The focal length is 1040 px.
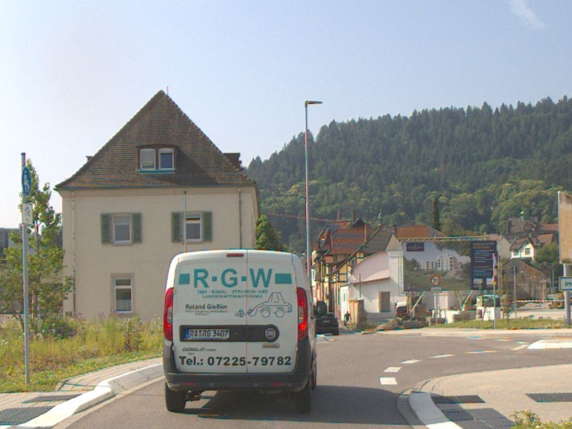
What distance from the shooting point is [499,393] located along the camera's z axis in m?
13.5

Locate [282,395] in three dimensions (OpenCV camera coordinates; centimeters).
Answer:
(-4, 200, 1197)

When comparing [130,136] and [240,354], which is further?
[130,136]

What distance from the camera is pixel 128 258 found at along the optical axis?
6196 centimetres

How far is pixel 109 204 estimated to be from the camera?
204 feet

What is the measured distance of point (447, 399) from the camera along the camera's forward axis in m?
13.0

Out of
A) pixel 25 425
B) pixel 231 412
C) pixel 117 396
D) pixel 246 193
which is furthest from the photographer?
pixel 246 193

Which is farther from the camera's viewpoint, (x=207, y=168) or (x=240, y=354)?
(x=207, y=168)

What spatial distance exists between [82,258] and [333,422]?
52320mm

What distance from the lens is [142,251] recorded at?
62.0m

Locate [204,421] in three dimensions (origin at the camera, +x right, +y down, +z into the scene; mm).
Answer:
(-904, 2192, 11463)

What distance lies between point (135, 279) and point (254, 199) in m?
11.1

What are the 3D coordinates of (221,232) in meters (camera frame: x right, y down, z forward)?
(-3.85, 1.05, 62.17)

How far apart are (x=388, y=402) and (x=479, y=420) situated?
8.07 feet

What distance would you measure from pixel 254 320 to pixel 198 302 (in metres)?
0.66

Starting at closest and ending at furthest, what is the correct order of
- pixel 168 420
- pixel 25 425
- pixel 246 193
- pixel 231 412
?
pixel 25 425
pixel 168 420
pixel 231 412
pixel 246 193

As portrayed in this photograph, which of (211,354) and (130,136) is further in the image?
(130,136)

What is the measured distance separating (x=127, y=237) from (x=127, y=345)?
4175 centimetres

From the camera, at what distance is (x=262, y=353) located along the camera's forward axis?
455 inches

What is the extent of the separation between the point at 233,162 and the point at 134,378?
4734 centimetres

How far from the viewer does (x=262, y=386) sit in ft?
37.4

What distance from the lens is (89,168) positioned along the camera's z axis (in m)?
63.0

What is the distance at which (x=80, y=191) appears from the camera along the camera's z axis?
6205 cm
